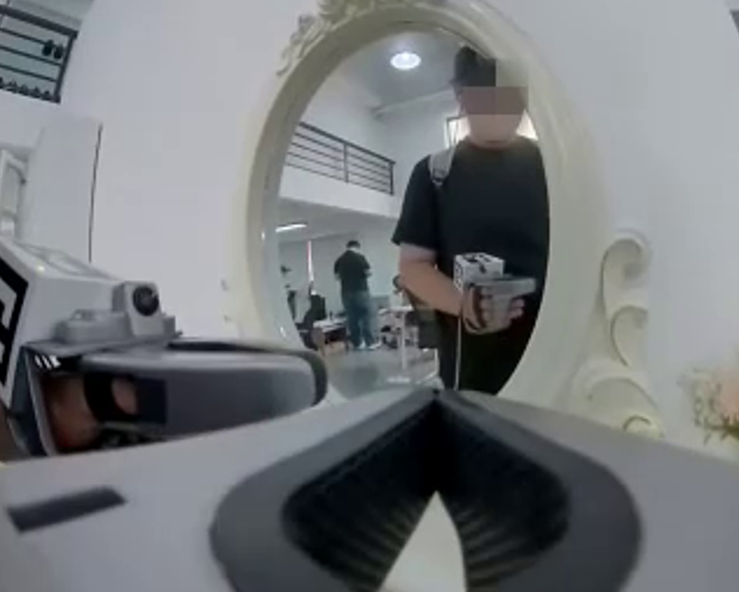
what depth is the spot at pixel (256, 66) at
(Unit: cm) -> roughly 57.0 cm
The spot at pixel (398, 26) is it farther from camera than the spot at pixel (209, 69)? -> no
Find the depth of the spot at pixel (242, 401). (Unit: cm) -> roughly 15.0 cm
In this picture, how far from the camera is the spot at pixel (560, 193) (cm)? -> roughly 28.4 cm
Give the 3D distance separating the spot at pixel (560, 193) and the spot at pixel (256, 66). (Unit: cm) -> roughly 58.5 cm
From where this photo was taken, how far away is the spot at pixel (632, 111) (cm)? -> roughly 25.1 cm
